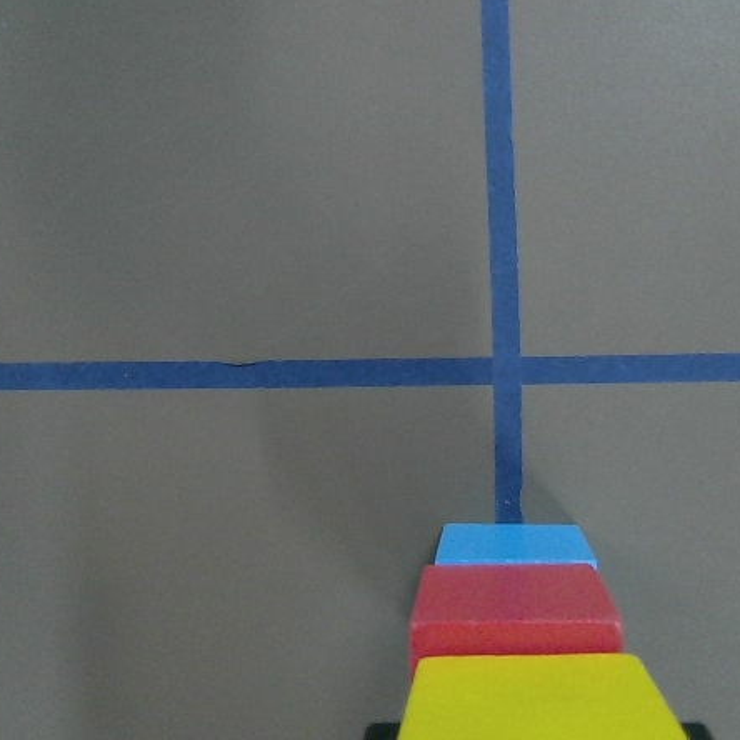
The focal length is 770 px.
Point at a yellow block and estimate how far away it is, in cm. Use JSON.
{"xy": [565, 697], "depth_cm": 15.9}
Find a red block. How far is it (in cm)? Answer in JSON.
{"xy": [472, 607], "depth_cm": 19.3}
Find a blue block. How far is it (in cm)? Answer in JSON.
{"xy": [469, 544], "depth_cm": 25.0}
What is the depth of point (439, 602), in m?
0.196
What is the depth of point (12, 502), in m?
0.279
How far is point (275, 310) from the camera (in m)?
0.277
